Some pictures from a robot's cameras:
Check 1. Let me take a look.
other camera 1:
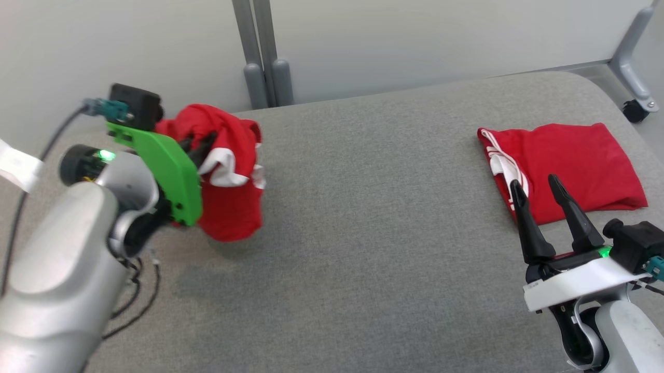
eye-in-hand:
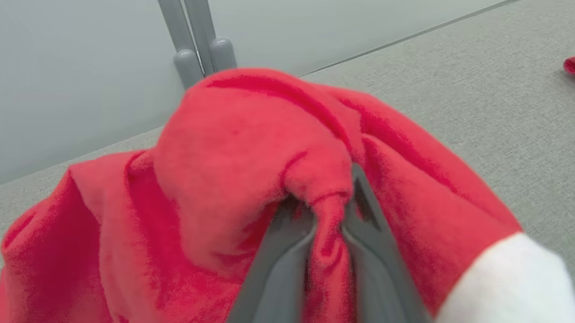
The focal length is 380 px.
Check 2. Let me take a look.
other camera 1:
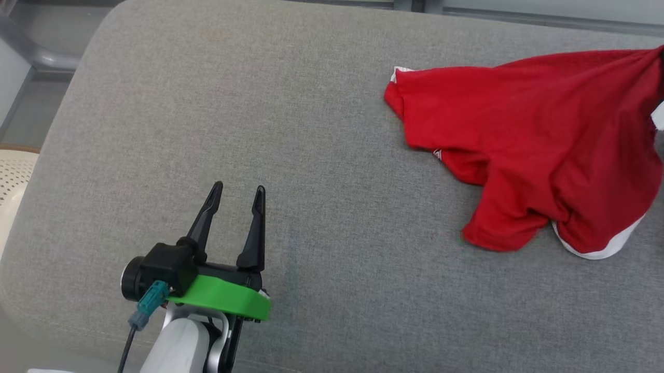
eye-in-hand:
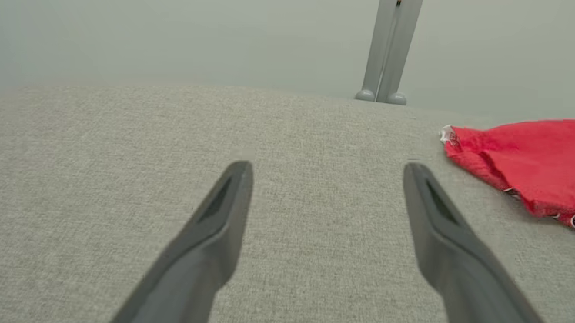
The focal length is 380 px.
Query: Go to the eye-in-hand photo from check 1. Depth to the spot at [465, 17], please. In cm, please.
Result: ~100.2 cm
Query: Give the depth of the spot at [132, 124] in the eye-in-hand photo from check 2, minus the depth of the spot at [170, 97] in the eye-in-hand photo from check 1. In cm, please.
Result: -40.3 cm
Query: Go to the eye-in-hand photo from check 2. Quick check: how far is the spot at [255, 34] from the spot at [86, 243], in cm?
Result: ~56.0 cm
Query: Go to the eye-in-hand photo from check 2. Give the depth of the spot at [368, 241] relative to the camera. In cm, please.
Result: ~24.3 cm
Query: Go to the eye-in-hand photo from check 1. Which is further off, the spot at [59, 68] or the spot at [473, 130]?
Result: the spot at [59, 68]
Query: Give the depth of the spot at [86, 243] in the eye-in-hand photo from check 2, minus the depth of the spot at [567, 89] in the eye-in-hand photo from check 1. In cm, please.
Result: -17.7 cm
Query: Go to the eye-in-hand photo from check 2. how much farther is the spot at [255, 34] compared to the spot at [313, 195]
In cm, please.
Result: ~43.6 cm
